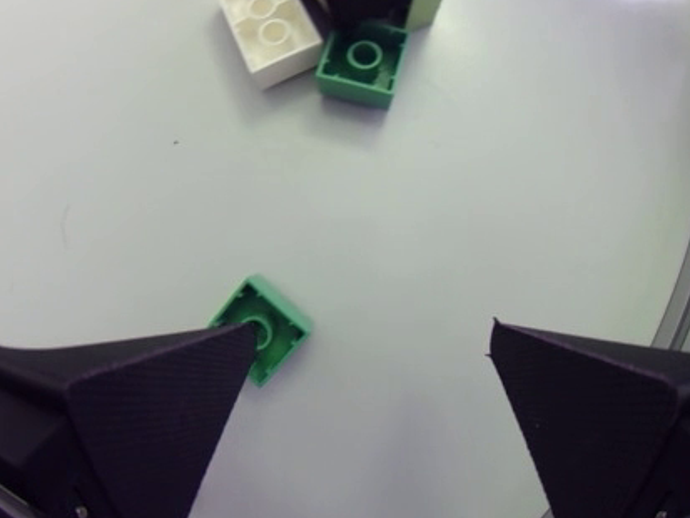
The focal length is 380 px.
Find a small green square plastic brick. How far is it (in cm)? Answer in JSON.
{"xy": [256, 306], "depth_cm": 15.1}
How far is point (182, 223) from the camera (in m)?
0.157
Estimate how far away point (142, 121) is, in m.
0.156
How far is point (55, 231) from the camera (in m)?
0.152
